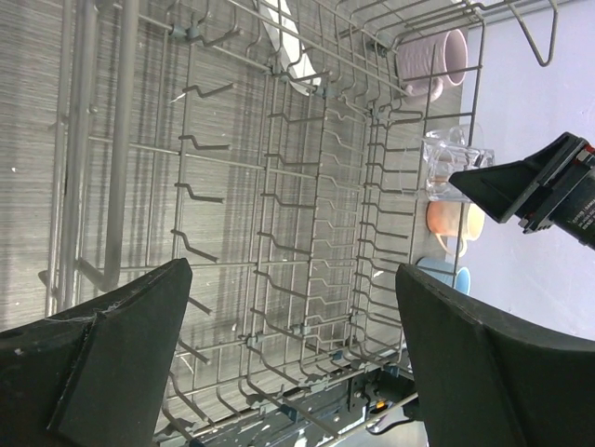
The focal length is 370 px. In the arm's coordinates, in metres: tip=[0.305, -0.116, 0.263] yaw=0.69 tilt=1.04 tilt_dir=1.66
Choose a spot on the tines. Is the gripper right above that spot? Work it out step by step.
Tines: pixel (287, 290)
Where the gripper would land: (105, 223)
Gap right in the image: about 0.224 m
Gap up in the image: about -0.101 m
Image right, in the arm's axes = (cos(yaw), sin(yaw)) = (cos(0.69), sin(0.69)) = (0.771, 0.637)
Image up, in the arm's axes = (-sin(yaw), cos(yaw)) = (-0.637, 0.771)
Move = gap right * image right + gap up * image up = 0.224 * (0.771, 0.637) + (-0.101) * (-0.637, 0.771) = (0.237, 0.065) m
Goal = tip + move = (0.305, -0.116) + (0.237, 0.065) = (0.542, -0.051) m
Distance to move = sqrt(0.237^2 + 0.065^2) = 0.246 m
Lined up (within 0.02 m)? 0.246 >= 0.02, so no
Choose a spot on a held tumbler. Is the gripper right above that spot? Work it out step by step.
Held tumbler: pixel (453, 162)
Where the gripper would land: (105, 223)
Gap right in the image: about 0.323 m
Gap up in the image: about 0.066 m
Image right, in the arm's axes = (cos(yaw), sin(yaw)) = (cos(0.69), sin(0.69)) = (0.771, 0.637)
Image up, in the arm's axes = (-sin(yaw), cos(yaw)) = (-0.637, 0.771)
Move = gap right * image right + gap up * image up = 0.323 * (0.771, 0.637) + 0.066 * (-0.637, 0.771) = (0.207, 0.257) m
Goal = tip + move = (0.305, -0.116) + (0.207, 0.257) = (0.512, 0.141) m
Distance to move = sqrt(0.207^2 + 0.257^2) = 0.330 m
Lined up (within 0.02 m)? 0.330 >= 0.02, so no
